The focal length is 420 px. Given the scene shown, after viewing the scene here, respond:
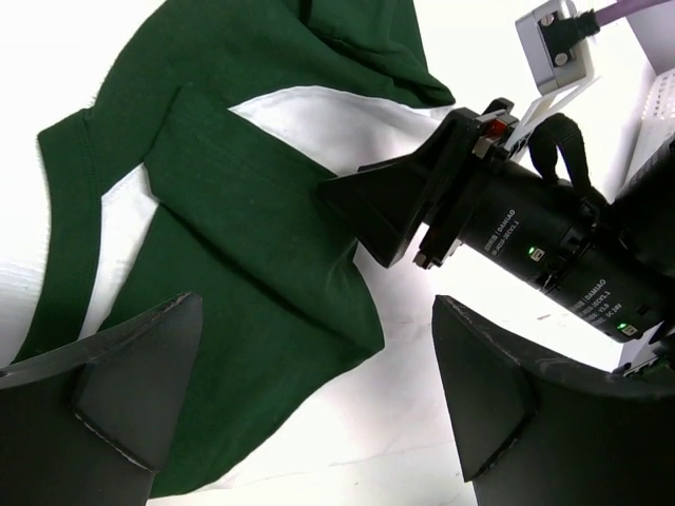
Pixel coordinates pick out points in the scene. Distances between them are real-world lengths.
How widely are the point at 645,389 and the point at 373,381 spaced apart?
1.094ft

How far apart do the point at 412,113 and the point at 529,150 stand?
157 mm

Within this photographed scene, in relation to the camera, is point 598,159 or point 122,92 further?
point 598,159

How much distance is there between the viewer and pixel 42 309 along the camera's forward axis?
230mm

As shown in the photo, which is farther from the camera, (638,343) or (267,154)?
(267,154)

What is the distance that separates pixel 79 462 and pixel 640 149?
794 mm

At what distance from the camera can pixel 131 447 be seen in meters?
0.099

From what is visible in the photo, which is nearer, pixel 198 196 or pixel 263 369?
pixel 198 196

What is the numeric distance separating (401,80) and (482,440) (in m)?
0.308

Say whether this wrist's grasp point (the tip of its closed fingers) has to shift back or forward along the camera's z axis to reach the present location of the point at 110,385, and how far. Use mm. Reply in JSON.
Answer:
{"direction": "back", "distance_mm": 59}

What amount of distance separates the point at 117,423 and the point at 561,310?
605 mm

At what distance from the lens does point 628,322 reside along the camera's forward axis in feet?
0.706

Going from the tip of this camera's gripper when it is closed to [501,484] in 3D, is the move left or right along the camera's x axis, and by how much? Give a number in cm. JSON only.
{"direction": "right", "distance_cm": 4.3}

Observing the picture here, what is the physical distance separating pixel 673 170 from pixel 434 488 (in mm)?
416

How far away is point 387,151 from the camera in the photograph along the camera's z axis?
0.354 m

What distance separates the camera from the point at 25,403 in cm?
6.6

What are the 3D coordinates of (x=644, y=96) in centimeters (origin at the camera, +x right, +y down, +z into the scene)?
(49.2, -25.0, 63.8)

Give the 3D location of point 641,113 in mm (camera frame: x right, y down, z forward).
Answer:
(489, -225, 641)

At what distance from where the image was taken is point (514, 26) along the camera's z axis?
0.433 metres

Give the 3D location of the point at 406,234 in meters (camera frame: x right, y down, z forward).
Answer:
(0.047, -0.014, 0.255)

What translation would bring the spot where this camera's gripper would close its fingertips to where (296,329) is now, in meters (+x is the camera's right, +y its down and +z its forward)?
(-0.020, 0.040, 0.174)

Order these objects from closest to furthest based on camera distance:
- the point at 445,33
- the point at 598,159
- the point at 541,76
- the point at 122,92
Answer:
the point at 541,76, the point at 122,92, the point at 445,33, the point at 598,159

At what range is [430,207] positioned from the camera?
24.2 cm

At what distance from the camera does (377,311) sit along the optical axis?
0.352 m

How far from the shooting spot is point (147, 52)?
0.793 ft

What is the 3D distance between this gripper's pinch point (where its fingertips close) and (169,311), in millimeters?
50

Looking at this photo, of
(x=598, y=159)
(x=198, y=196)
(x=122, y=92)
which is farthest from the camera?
(x=598, y=159)
